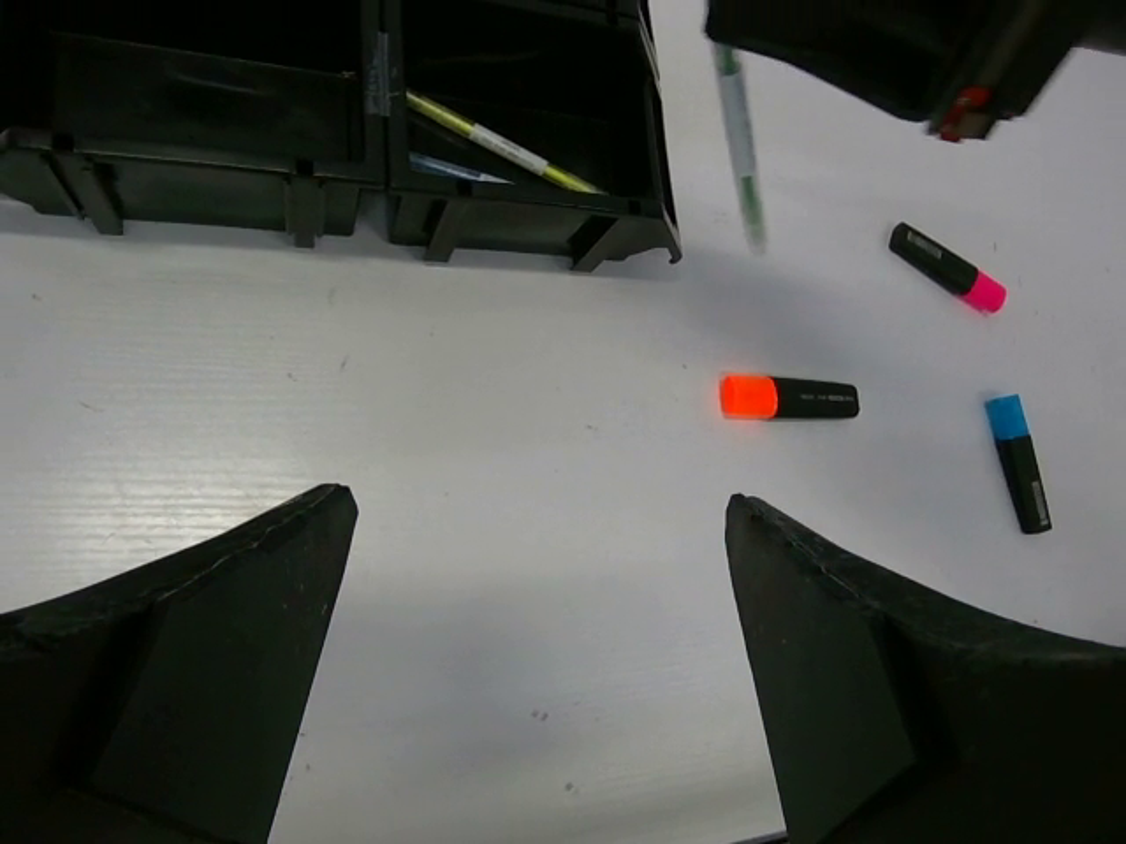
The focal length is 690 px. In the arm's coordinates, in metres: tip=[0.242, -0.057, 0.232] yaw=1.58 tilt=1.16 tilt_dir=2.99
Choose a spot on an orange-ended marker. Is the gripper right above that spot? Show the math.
Orange-ended marker: pixel (748, 396)
Where the gripper would land: (394, 560)
Error right in the image ≈ 0.208 m
Error up in the image ≈ 0.106 m
Image right, in the arm's axes = (cos(yaw), sin(yaw)) = (cos(1.58), sin(1.58)) = (-0.009, 1.000)
Image up, in the arm's axes = (-sin(yaw), cos(yaw)) = (-1.000, -0.009)
Move = error right · image right + error up · image up = 0.208 · (-0.009, 1.000) + 0.106 · (-1.000, -0.009) = (-0.108, 0.207) m
Goal = tip + move = (0.242, -0.057) + (-0.108, 0.207) = (0.134, 0.150) m
Length of the move = √((-0.108)² + 0.207²) = 0.233 m
Lined up (within 0.02 m)? 0.233 ≥ 0.02, so no
